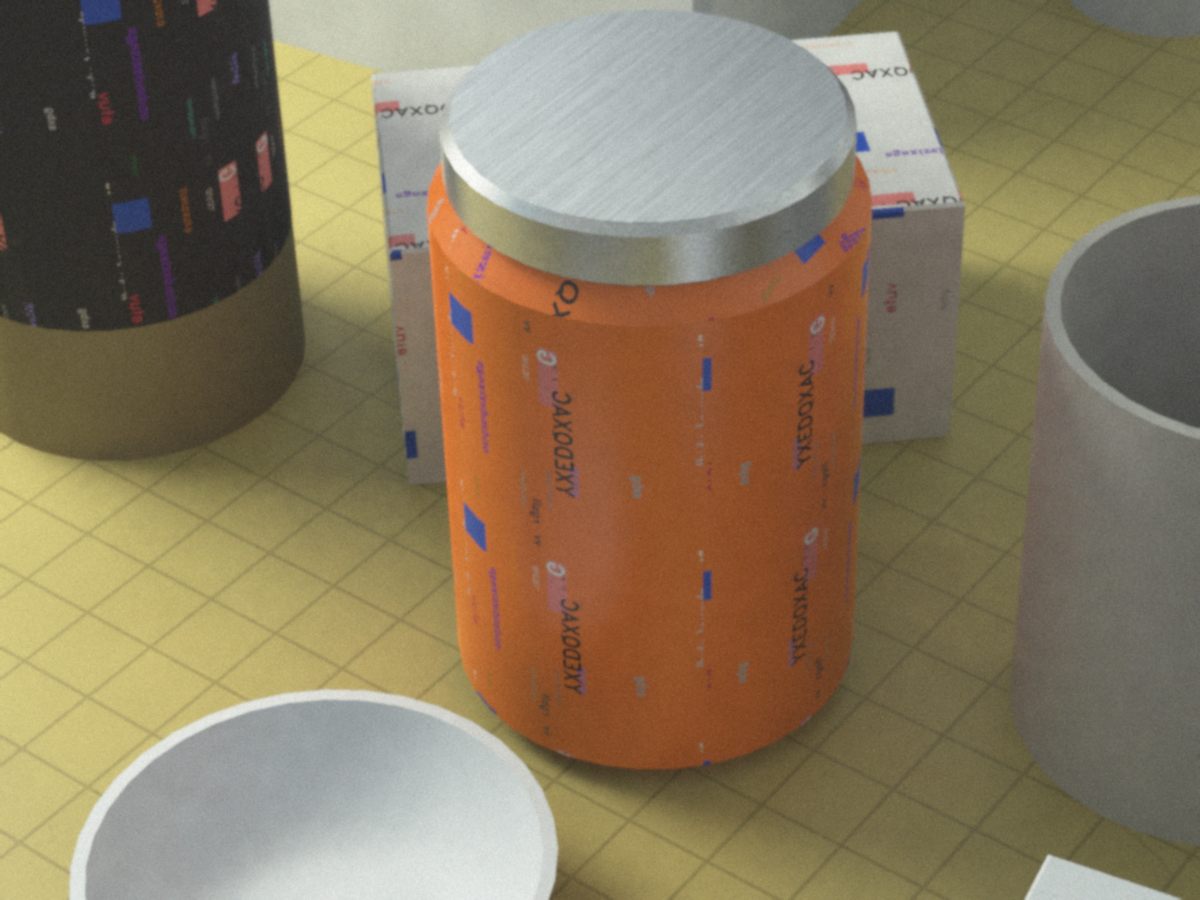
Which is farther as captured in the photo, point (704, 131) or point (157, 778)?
point (157, 778)

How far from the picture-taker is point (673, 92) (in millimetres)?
575

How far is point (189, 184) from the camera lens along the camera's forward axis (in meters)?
0.677

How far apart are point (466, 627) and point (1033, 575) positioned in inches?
4.88

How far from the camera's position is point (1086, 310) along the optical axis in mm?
606

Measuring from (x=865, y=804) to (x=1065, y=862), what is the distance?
4.54 inches

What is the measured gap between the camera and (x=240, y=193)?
69.1 centimetres

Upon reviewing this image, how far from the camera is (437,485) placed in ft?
2.322

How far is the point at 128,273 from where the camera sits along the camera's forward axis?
684 millimetres

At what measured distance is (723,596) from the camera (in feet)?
1.946

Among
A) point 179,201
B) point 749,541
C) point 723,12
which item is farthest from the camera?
point 723,12

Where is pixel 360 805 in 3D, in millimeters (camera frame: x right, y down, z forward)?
(-51, 75, 612)

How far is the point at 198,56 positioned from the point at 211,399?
3.75 inches

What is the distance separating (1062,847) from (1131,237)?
0.129 m

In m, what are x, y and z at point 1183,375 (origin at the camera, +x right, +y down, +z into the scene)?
(0.128, -0.016, 0.634)

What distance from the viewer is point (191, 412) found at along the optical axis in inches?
28.13

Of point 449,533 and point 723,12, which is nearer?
point 449,533

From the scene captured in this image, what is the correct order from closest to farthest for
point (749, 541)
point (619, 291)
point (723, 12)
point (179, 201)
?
point (619, 291) < point (749, 541) < point (179, 201) < point (723, 12)

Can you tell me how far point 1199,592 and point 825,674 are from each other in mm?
96

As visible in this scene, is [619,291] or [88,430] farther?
[88,430]

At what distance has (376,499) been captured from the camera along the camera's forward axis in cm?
70.4

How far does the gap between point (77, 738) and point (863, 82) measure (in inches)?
9.84

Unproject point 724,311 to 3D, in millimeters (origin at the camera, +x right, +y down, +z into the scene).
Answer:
(24, -26, 549)
